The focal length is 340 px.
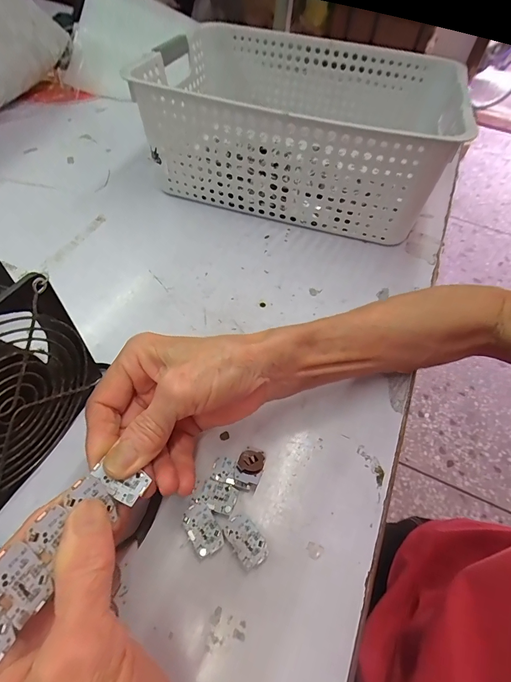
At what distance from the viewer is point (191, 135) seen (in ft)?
1.186

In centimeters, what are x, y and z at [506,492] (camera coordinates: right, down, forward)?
(75.8, 45.6, 103.0)

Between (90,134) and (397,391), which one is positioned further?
(90,134)

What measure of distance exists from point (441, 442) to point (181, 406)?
1.173 metres

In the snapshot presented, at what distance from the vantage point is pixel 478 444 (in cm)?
112.4

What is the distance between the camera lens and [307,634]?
190mm

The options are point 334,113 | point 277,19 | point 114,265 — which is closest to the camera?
point 114,265

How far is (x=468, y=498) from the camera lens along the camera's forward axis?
40.00 inches

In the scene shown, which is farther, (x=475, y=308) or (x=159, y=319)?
(x=159, y=319)

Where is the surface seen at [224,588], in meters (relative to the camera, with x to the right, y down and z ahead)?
(-0.018, 0.145, 0.200)

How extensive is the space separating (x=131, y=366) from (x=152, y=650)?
15.0cm

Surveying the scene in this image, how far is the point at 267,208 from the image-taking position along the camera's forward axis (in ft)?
1.339

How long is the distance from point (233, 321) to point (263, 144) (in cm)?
17.9

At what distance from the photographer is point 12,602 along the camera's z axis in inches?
5.08

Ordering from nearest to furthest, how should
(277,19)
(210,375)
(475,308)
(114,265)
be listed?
(210,375) < (475,308) < (114,265) < (277,19)

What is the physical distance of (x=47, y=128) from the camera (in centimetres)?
54.0

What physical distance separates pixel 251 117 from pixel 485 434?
4.125 ft

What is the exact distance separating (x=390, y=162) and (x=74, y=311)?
1.070 feet

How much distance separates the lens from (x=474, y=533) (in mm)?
338

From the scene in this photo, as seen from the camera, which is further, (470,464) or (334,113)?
(470,464)

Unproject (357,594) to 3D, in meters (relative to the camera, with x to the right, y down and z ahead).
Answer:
(0.060, 0.149, 0.201)

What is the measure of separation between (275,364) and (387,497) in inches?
4.96

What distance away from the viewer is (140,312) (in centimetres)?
32.2
